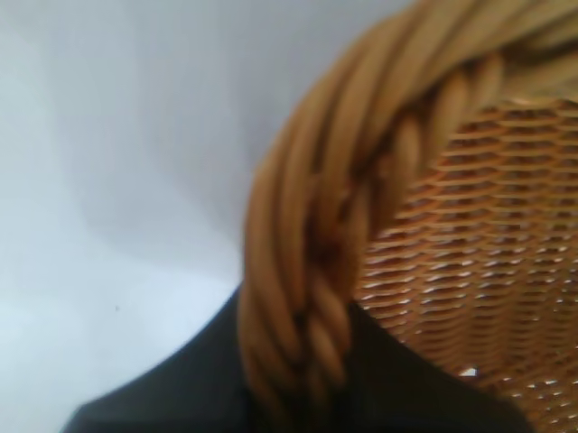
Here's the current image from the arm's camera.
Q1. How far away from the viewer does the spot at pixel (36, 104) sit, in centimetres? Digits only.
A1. 14.5

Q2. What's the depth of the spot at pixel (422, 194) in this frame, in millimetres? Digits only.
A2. 154

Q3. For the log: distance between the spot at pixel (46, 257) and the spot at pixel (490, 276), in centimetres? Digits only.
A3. 16.3

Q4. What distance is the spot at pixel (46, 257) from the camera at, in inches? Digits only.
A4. 6.6

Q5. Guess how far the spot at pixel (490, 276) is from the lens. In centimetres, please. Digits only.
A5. 17.7

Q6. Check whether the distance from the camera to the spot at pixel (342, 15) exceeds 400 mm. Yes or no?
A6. no

